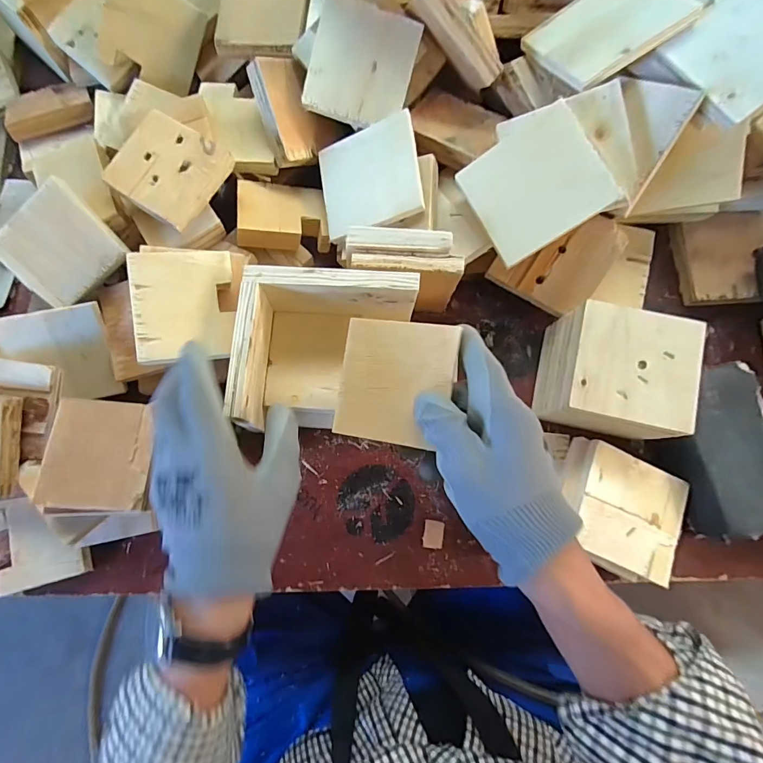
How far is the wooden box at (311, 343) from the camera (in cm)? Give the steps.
Endpoints: (235, 314), (412, 314)
Physical span ~ 15.1 cm
Span in the image = 412 - 235 = 177 px
Focal length ~ 420 px
Depth = focal length * physical span / span in the image = 420 * 15.1 / 177 = 35.8 cm
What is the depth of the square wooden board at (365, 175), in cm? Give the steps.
Endpoints: (407, 110), (332, 241)
Physical span ~ 14.0 cm
Span in the image = sqrt((407 - 332)**2 + (241 - 110)**2) = 151 px
Depth = focal length * physical span / span in the image = 420 * 14.0 / 151 = 38.9 cm
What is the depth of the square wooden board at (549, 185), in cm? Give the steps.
Endpoints: (471, 209), (590, 139)
Physical span ~ 11.0 cm
Span in the image = sqrt((590 - 471)**2 + (209 - 139)**2) = 138 px
Depth = focal length * physical span / span in the image = 420 * 11.0 / 138 = 33.5 cm
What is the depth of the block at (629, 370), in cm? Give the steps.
Endpoints: (540, 355), (700, 385)
Physical span ~ 13.9 cm
Span in the image = sqrt((700 - 540)**2 + (385 - 355)**2) = 163 px
Depth = focal length * physical span / span in the image = 420 * 13.9 / 163 = 35.8 cm
